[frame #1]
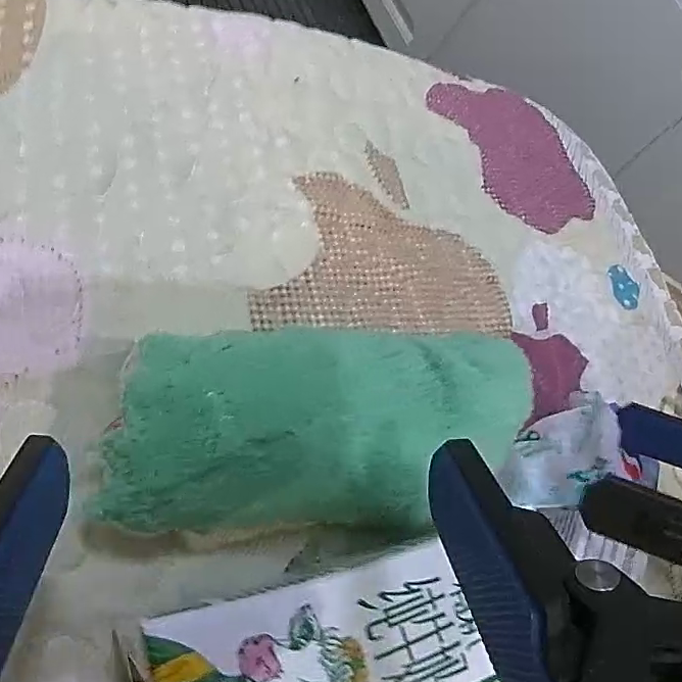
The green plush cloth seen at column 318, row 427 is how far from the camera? 15.4 cm
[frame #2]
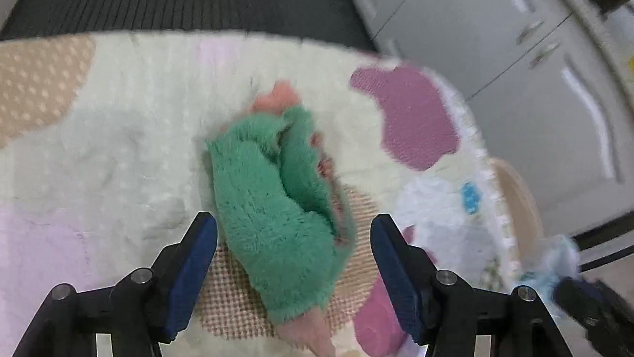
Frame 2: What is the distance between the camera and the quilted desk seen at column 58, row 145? 13.8 cm
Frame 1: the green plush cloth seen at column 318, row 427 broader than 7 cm no
